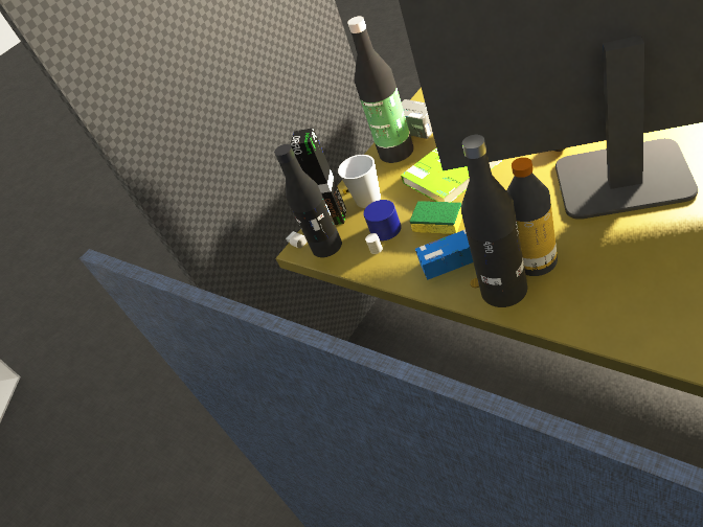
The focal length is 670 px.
- From this vantage point, how far off is the cylinder at (382, 220)? Use metres.
- 1.21 metres
- Which object has the greater depth, the box at (318, 170) or the spot at (638, 91)?
- The box at (318, 170)
- Out of the spot at (38, 374) and the bottle at (380, 98), which is closer in?
- The bottle at (380, 98)
- how far away is the spot at (95, 142) from the camera in this shot
Use metres.
- 1.35 metres
